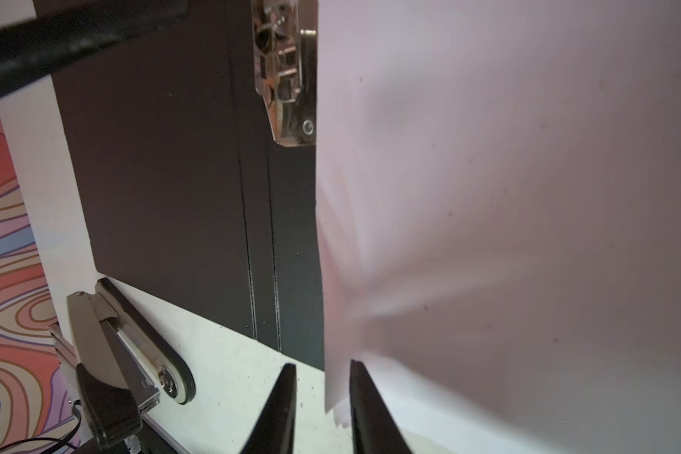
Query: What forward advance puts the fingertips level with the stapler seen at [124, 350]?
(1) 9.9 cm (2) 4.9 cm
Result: (1) 9.9 cm
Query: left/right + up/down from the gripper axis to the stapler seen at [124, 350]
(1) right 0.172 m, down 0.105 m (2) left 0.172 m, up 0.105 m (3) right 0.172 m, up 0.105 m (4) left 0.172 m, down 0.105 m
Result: (4) left 0.172 m, down 0.105 m
